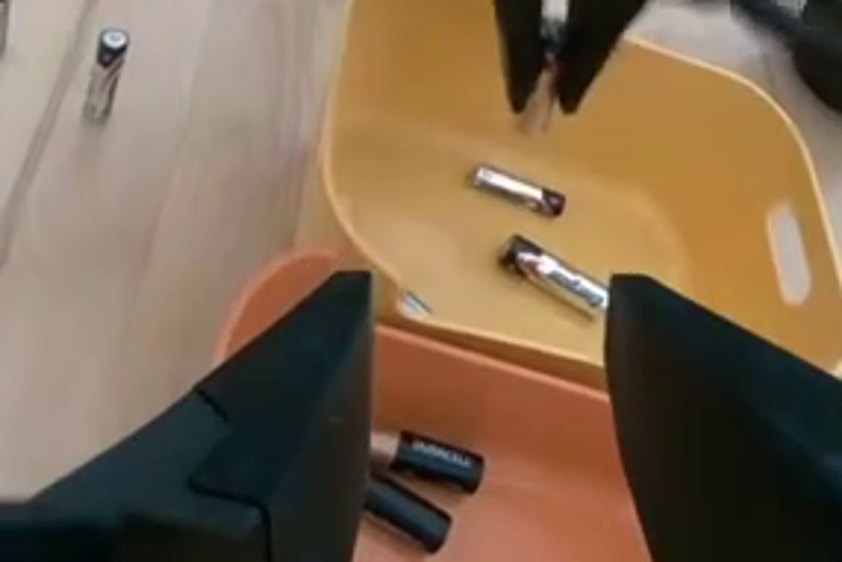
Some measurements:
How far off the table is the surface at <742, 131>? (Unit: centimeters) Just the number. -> 6.5
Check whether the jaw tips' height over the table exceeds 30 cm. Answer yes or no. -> No.
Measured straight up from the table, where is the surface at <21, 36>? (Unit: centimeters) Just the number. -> 0.0
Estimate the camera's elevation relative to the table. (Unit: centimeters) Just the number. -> 29.8
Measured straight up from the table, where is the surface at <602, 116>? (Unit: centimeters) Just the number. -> 3.8
